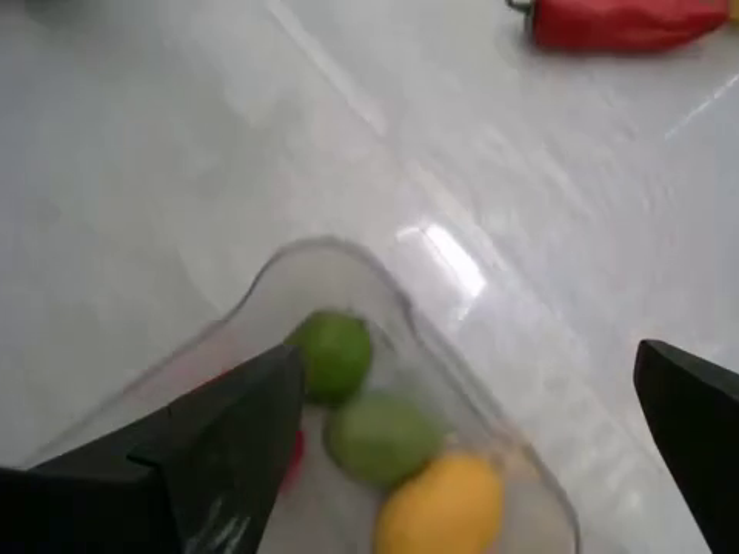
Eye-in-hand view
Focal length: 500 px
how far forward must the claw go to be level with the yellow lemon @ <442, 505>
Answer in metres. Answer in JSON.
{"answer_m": 0.085}
